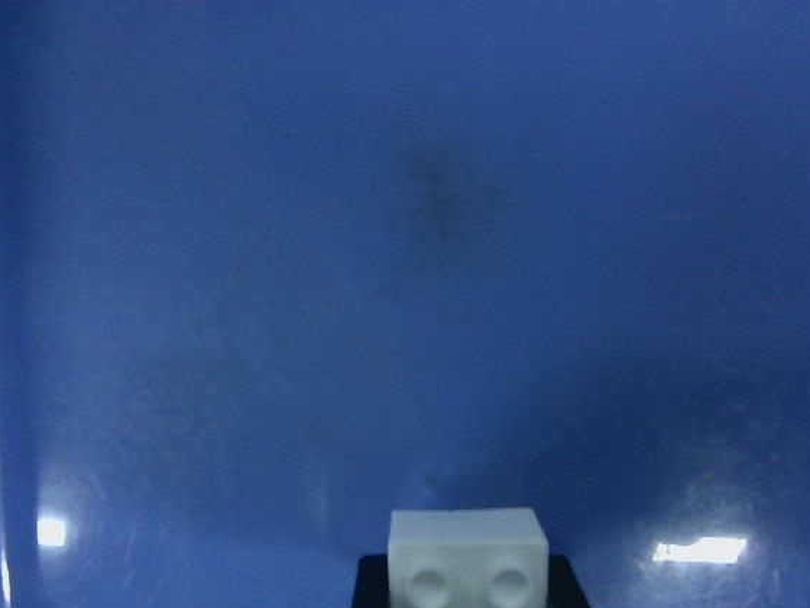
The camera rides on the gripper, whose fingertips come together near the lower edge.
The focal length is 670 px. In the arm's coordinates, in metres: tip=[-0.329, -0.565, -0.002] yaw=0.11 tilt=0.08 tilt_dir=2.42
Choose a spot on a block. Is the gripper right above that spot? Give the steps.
Block: pixel (469, 568)
Where the gripper would land: (469, 591)
Offset right in the image: about 0.000 m
Offset up in the image: about 0.012 m
Image right, in the arm's axes = (cos(yaw), sin(yaw)) = (cos(0.11), sin(0.11)) = (0.994, 0.110)
Image up, in the arm's axes = (-sin(yaw), cos(yaw)) = (-0.110, 0.994)
Move = offset right * image right + offset up * image up = 0.000 * (0.994, 0.110) + 0.012 * (-0.110, 0.994) = (-0.001, 0.012) m
New position = tip + move = (-0.329, -0.565) + (-0.001, 0.012) = (-0.330, -0.553) m
Distance to move = sqrt((-0.001)^2 + 0.012^2) = 0.012 m
Lined up (within 0.02 m)? 0.012 < 0.02, so yes
